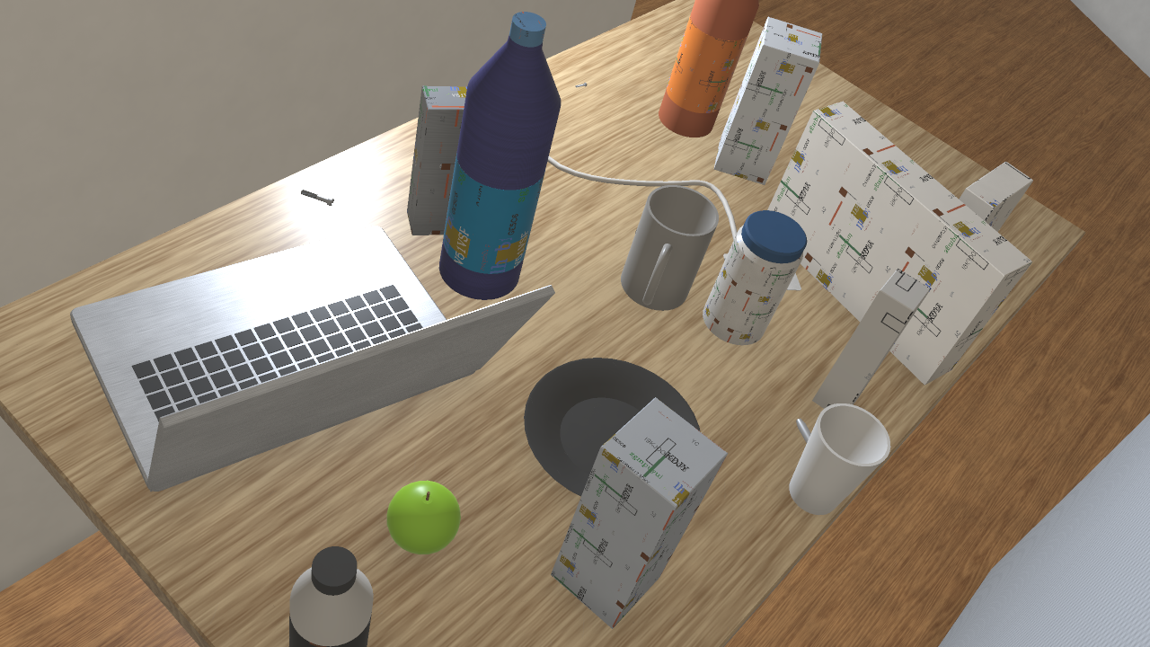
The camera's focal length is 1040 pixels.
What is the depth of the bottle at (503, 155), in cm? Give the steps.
Actual span ≈ 8.5 cm
Endpoints: (458, 148), (546, 163)
Span in pixels = √((546 − 458)² + (163 − 148)²) = 89 px
Depth = focal length × actual span / span in pixels = 1040 × 8.5 / 89 = 99.3 cm
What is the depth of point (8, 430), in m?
1.253
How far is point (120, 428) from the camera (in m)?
0.902
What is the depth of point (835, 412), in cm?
97.3
